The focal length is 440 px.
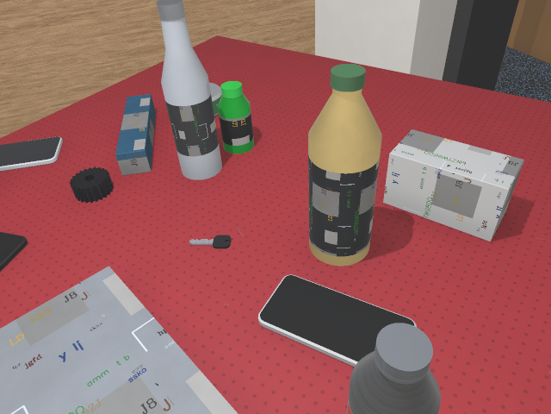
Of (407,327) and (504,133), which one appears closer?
(407,327)

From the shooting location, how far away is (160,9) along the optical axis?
50.1 cm

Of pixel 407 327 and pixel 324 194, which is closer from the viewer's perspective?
pixel 407 327

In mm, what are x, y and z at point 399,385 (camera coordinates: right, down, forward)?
(68, 97, 242)

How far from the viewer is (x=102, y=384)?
36.6 centimetres

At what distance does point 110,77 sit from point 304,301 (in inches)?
100.96

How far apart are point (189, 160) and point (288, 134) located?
0.18 m

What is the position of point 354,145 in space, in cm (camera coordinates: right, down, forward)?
(7.0, -5.5, 39.5)

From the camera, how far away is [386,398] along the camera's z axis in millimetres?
247

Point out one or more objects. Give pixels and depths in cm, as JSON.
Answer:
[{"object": "box", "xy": [136, 135], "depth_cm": 66.3}, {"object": "bottle", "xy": [188, 97], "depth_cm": 55.1}, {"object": "key", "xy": [215, 241], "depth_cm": 52.6}]

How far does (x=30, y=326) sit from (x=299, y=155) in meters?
0.41

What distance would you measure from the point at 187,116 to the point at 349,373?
1.189ft

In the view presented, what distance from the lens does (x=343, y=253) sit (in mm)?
477

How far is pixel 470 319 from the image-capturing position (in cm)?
42.8

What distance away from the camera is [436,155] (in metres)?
0.51

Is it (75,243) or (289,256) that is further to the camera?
(75,243)

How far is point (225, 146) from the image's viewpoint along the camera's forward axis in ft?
2.23

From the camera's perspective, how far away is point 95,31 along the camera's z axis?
246.6cm
